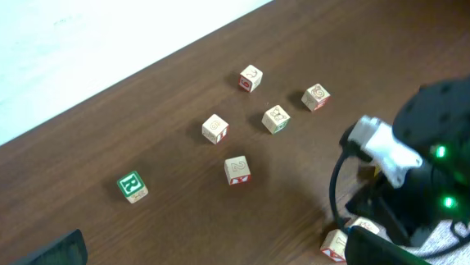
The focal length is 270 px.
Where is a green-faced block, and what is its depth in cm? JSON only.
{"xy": [132, 187], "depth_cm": 37.0}
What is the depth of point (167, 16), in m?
0.46
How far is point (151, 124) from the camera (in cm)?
45.2
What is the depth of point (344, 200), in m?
0.41
